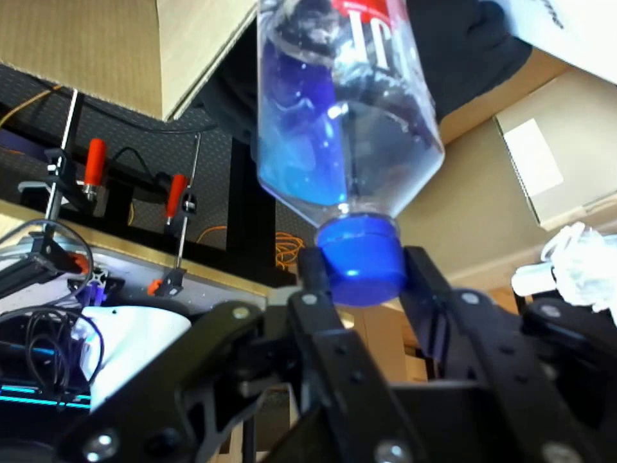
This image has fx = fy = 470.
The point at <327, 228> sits 0.167 m from the camera.
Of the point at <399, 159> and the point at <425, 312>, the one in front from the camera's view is the point at <425, 312>.
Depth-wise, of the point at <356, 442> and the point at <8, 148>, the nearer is the point at <356, 442>.
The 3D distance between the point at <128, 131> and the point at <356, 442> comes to 1.572 m.
